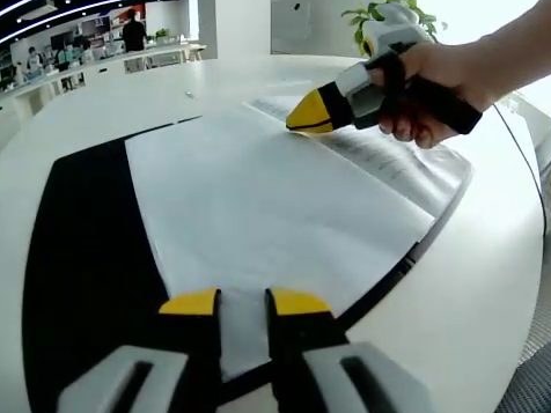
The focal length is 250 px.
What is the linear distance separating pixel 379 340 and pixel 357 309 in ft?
0.077

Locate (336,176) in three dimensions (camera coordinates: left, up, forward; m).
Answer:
(-0.053, 0.025, 0.205)

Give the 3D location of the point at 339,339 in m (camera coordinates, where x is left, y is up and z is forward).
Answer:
(-0.022, -0.044, 0.071)

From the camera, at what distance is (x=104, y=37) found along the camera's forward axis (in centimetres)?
289.5

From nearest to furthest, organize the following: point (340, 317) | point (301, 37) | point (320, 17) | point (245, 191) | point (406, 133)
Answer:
point (340, 317)
point (245, 191)
point (406, 133)
point (320, 17)
point (301, 37)

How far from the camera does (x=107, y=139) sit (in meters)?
0.270

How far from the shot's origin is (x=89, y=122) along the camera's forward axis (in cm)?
32.8

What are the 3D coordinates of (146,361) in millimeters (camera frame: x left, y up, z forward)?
(34, -45, 51)

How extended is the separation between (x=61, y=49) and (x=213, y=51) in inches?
158.98

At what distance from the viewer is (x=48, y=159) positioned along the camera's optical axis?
228mm

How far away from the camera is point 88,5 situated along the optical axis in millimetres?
2985

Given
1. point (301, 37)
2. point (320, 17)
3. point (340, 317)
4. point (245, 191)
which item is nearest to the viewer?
point (340, 317)

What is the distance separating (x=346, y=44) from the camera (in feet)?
7.632

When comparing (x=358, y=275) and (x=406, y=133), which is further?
(x=406, y=133)

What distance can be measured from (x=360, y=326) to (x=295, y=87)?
491 millimetres

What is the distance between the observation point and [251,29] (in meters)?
2.329

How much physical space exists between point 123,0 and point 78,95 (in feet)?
20.727

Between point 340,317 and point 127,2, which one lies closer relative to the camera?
point 340,317

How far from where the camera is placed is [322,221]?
16.7 cm

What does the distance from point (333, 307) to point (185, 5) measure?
714.6 cm

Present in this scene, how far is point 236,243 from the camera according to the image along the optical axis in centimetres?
15.3

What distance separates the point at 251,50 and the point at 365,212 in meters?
3.017

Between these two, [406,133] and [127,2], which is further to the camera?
[127,2]
